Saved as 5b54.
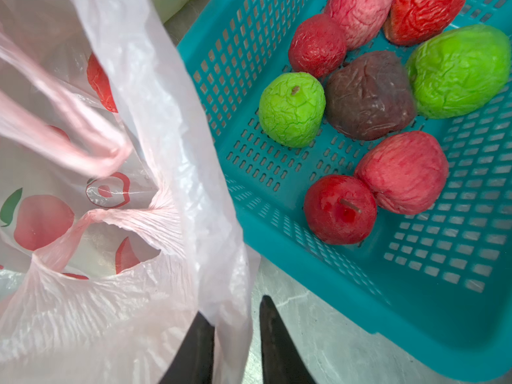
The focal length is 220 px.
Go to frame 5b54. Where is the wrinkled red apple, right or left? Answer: right
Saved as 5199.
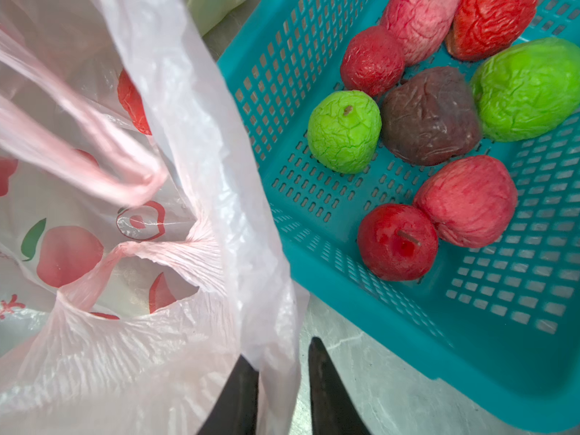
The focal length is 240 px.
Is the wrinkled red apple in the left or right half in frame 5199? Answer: right
